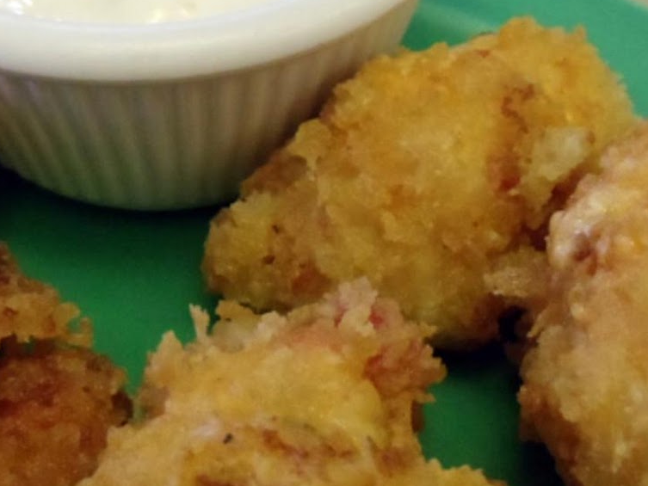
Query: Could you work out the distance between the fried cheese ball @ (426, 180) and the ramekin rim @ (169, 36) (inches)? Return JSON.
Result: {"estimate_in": 1.2}
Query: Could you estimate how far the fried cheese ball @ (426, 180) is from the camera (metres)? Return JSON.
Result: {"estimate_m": 0.184}
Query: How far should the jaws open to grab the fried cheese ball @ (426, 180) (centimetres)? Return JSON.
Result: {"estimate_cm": 3.0}
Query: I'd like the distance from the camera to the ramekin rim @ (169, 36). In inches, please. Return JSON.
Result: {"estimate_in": 7.0}
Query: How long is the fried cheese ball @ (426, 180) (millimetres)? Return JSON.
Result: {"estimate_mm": 46}
